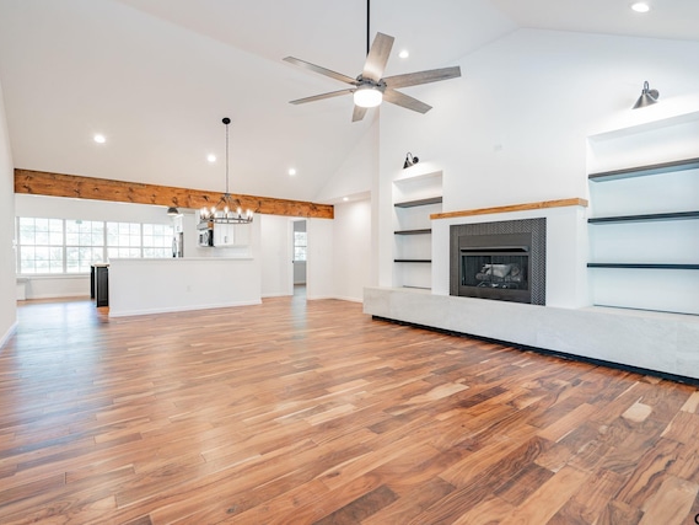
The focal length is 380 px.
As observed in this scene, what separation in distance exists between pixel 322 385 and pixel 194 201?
19.2ft

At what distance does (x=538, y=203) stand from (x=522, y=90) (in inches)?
56.8

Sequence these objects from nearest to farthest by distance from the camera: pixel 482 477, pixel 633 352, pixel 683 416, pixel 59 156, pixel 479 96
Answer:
pixel 482 477, pixel 683 416, pixel 633 352, pixel 479 96, pixel 59 156

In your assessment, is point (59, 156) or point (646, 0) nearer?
point (646, 0)

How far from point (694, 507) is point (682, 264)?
260cm

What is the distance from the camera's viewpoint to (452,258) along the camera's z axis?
504 cm

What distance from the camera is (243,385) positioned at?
123 inches

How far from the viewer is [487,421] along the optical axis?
2385mm

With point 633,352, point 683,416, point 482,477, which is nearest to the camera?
point 482,477

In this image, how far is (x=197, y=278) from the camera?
25.4ft

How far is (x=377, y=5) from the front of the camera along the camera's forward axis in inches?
157

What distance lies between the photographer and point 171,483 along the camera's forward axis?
179 centimetres

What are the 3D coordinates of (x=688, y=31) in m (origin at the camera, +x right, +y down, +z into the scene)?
(2.77, -1.88, 3.04)

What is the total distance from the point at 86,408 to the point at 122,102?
14.7ft

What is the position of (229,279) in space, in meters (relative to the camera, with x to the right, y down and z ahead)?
(-2.51, 0.36, 8.14)

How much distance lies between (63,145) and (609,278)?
7645 mm

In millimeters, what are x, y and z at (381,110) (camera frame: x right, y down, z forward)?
(540, -2537, 6395)

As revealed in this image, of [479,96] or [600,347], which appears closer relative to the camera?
[600,347]

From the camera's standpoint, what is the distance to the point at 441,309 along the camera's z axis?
509 centimetres

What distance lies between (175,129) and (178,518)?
595cm

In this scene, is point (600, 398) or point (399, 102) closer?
point (600, 398)

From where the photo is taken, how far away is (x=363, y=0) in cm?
392

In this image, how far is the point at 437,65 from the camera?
17.5 feet
